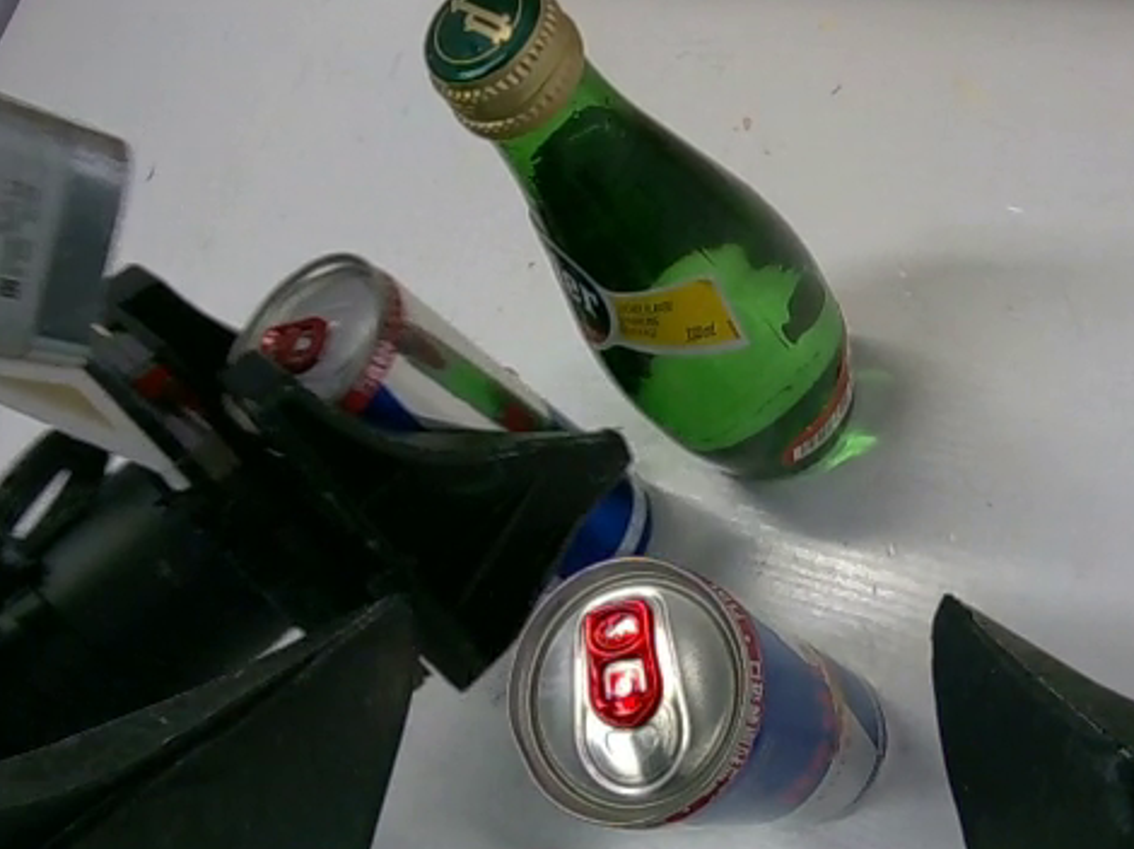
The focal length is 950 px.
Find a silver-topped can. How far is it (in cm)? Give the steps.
Position in the image: (664, 707)
Edges: (697, 577), (697, 821)
Apparent size = 821 − 577 = 244 px
Physical size ≈ 4.3 cm
Depth = focal length × physical size / apparent size = 950 × 4.3 / 244 = 16.7 cm
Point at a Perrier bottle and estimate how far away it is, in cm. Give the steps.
Position in the image: (708, 309)
Edges: (560, 283), (715, 167)
Apparent size = √((715 − 560)² + (283 − 167)²) = 194 px
Physical size ≈ 4.6 cm
Depth = focal length × physical size / apparent size = 950 × 4.6 / 194 = 22.5 cm
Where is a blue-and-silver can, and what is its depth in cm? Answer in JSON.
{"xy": [341, 326], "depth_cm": 22.2}
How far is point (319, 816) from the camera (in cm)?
11.5
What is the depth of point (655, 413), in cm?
25.5
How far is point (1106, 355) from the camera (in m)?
0.30
